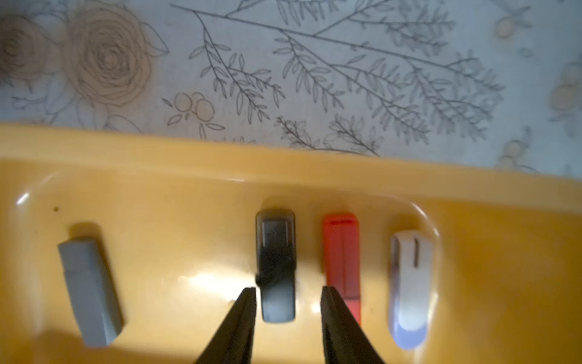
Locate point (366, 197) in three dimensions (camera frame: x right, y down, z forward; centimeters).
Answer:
(3.9, 0.7, 10.1)

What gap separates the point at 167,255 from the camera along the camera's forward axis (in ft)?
0.352

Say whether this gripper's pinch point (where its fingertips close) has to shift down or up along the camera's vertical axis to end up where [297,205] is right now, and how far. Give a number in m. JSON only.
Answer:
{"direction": "up", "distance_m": 0.040}

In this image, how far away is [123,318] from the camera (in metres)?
0.114

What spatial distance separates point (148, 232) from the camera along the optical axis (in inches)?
4.15

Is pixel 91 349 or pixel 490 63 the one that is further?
pixel 91 349

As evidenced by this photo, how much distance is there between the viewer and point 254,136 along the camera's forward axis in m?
0.100

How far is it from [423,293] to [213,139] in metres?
0.126

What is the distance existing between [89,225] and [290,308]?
0.364 feet

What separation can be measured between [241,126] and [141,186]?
0.187 ft

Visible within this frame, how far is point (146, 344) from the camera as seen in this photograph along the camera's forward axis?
11.7cm

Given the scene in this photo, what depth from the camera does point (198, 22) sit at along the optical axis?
0.300 ft

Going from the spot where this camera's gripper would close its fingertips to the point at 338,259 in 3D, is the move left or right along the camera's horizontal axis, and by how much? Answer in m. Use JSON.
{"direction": "right", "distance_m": 0.024}

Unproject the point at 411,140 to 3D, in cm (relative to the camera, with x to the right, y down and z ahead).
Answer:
(6.0, -1.9, 10.0)

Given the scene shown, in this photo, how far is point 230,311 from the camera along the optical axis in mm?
76

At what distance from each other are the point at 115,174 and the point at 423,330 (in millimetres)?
172

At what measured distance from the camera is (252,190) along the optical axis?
10.1 centimetres

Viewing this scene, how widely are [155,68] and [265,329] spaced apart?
5.41 inches

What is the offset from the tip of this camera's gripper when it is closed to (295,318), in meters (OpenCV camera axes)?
(0.003, 0.014, 0.009)

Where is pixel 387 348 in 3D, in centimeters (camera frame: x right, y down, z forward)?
(5.7, 8.9, 11.7)

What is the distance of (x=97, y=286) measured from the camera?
0.341ft

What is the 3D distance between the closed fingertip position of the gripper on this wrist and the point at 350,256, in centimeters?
3.4

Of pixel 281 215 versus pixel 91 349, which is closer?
pixel 281 215

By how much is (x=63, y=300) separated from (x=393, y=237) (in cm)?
18.2
